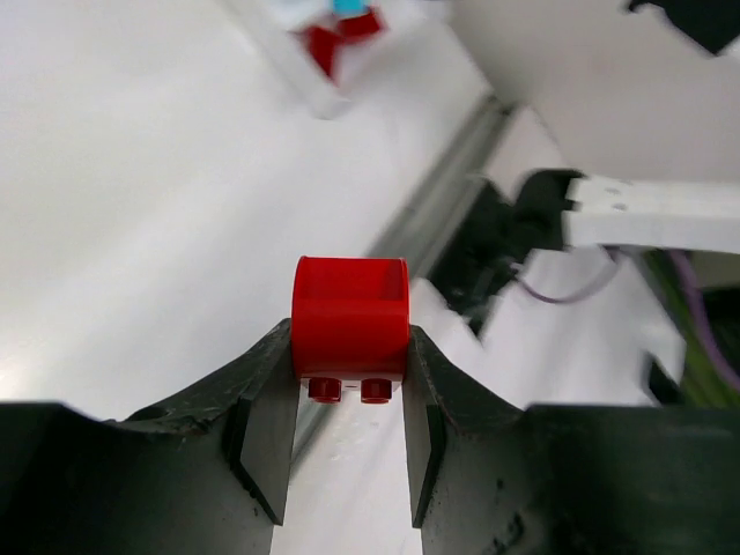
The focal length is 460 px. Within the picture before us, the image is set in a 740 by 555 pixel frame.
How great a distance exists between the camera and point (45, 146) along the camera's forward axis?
13.15 inches

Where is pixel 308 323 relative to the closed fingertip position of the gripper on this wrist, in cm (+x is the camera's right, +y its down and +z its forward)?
(-1.1, -0.5, -2.4)

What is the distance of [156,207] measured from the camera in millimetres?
373

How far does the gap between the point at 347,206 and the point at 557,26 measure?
16.43 inches

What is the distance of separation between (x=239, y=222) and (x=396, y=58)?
322 mm

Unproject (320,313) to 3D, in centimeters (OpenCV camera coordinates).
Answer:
(-1.4, 0.9, 12.5)

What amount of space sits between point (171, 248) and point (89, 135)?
0.346 ft

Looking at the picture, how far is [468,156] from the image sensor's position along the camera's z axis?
65.4cm

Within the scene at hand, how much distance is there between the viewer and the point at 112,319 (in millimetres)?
339

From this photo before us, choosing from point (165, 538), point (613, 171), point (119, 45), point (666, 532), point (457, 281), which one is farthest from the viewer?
point (613, 171)

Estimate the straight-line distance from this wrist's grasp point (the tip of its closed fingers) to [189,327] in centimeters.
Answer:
26.4

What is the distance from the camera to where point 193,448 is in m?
0.056

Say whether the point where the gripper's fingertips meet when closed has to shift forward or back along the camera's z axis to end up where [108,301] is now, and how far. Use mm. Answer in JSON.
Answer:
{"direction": "forward", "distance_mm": 190}

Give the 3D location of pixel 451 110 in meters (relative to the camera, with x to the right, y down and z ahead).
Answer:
(0.114, -0.239, 0.631)

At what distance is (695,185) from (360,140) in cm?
33.7

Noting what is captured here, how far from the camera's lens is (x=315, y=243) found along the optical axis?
458 millimetres

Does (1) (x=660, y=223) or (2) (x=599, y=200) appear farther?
(2) (x=599, y=200)

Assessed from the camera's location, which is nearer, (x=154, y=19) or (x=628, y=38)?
(x=154, y=19)

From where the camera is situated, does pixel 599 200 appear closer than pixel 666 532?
No

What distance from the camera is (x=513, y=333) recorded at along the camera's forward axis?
62.1 cm

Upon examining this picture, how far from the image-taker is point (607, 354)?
2.496 feet

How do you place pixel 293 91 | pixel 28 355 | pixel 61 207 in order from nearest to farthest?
pixel 28 355
pixel 61 207
pixel 293 91

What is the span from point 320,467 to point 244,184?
10.66 inches

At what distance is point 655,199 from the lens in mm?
422

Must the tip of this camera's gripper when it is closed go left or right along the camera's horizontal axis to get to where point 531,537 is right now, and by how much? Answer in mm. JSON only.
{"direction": "right", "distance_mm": 20}

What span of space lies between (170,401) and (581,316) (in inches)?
29.58

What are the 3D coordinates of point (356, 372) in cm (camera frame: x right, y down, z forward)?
(-0.4, 2.6, 13.1)
